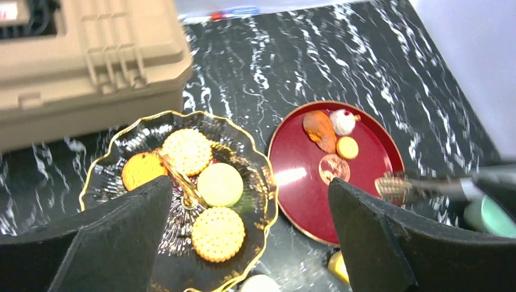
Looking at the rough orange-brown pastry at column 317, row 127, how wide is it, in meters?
0.054 meters.

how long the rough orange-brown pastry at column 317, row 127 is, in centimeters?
9.3 centimeters.

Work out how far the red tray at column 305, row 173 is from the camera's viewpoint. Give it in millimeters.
540 millimeters.

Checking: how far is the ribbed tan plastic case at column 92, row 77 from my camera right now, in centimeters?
30.7 centimeters.

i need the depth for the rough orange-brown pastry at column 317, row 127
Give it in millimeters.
556 millimeters.

